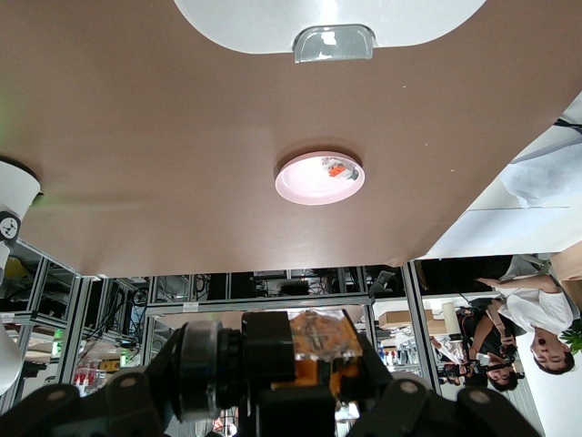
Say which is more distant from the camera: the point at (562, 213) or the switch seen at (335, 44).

The point at (562, 213) is the more distant one.

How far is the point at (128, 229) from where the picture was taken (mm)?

The camera is 925 millimeters from the point at (128, 229).

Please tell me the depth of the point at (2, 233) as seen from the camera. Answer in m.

0.620 meters or so.

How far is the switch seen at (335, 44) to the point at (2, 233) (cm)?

My estimate is 66.8 centimeters.

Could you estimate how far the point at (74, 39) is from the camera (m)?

Its depth is about 0.428 meters.

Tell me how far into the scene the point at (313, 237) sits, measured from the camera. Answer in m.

It's roughly 1.030 meters from the lens.

